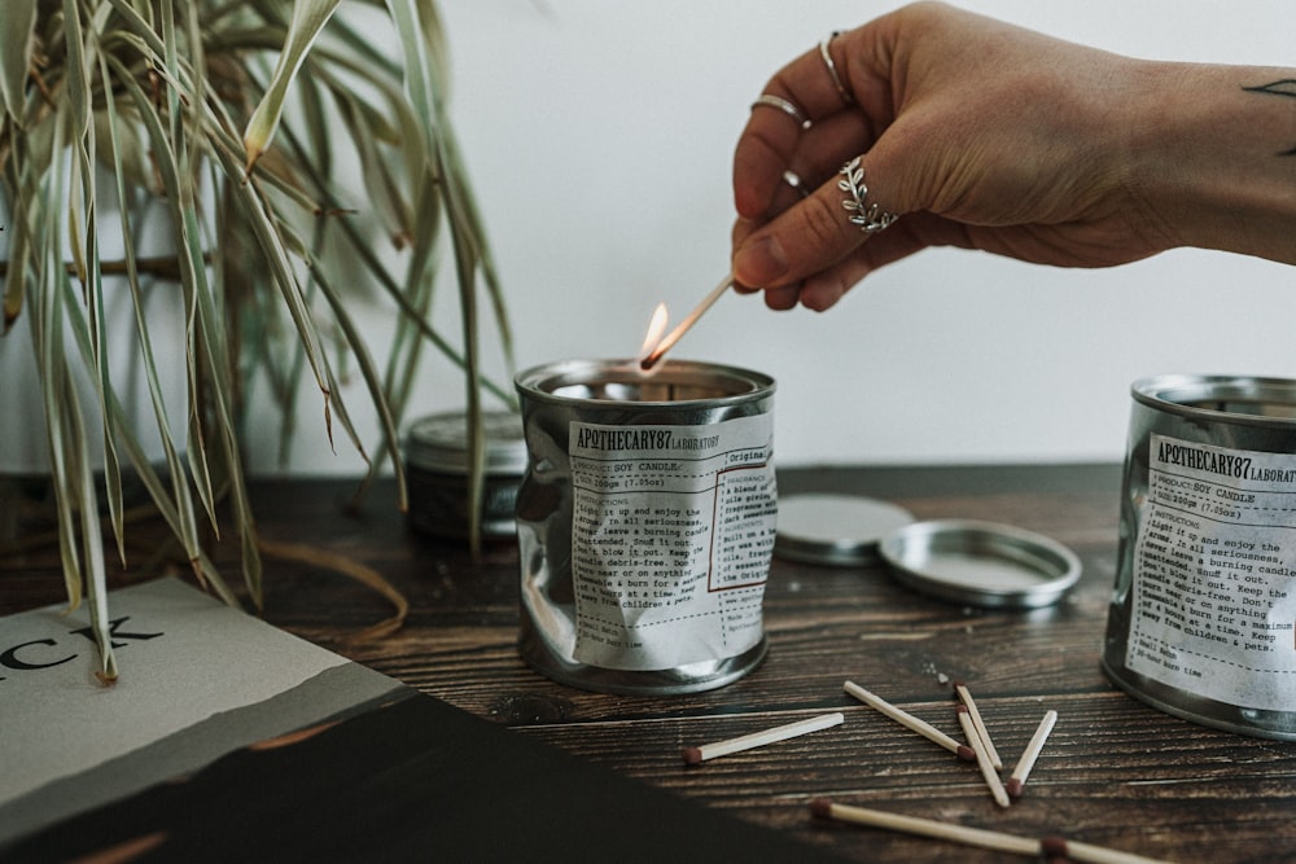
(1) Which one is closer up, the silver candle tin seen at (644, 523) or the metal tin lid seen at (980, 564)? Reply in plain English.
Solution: Of the two, the silver candle tin seen at (644, 523) and the metal tin lid seen at (980, 564), the one nearest the camera is the silver candle tin.
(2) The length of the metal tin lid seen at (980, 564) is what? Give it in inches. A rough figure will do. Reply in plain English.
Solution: The span of the metal tin lid seen at (980, 564) along its longest direction is 3 in.
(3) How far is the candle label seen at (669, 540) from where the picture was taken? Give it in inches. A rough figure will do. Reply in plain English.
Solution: The candle label seen at (669, 540) is at a depth of 15 in.
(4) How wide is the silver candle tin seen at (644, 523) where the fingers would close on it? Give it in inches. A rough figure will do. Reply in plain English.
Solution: In reality, the silver candle tin seen at (644, 523) is 3 in wide.
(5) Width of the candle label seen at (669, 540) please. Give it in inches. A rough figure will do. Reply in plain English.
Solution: Side to side, the width of the candle label seen at (669, 540) is about 3 in.
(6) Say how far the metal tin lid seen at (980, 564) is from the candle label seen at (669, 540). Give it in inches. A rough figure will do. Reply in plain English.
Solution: Taking depth into account, the metal tin lid seen at (980, 564) and the candle label seen at (669, 540) are 7 in apart.
